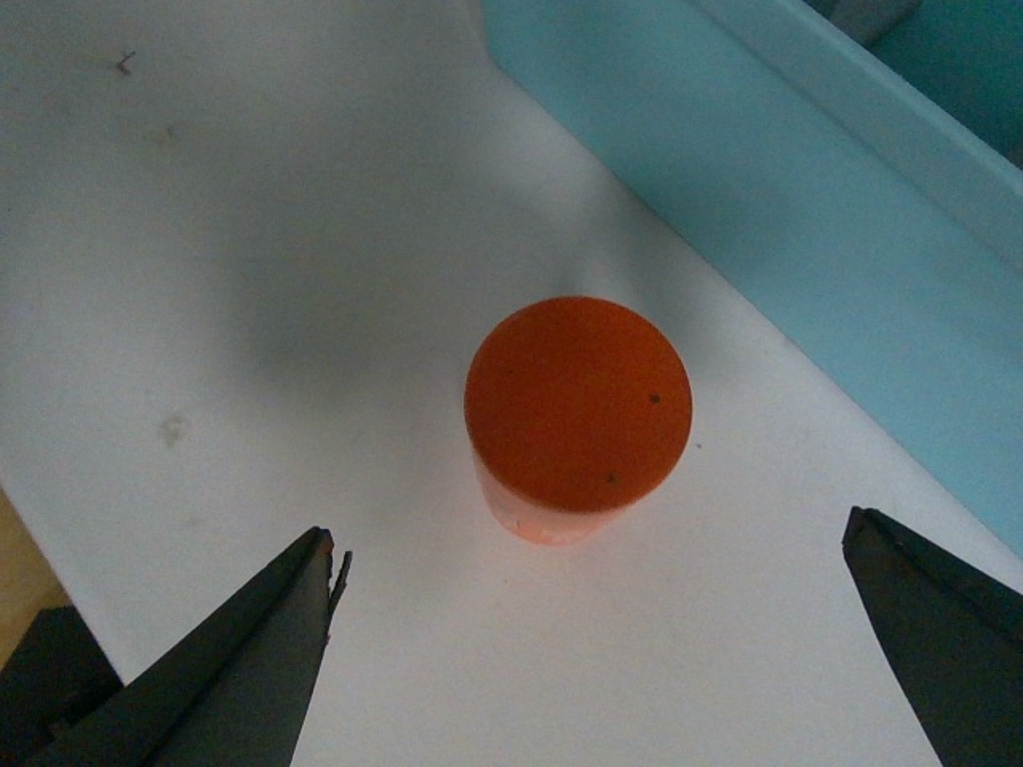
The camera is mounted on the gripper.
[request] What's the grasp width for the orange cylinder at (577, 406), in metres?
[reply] 0.046
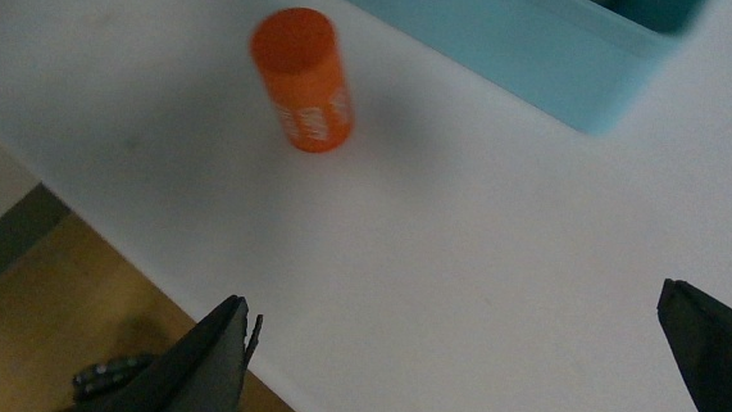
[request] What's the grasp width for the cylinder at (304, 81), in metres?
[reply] 0.042
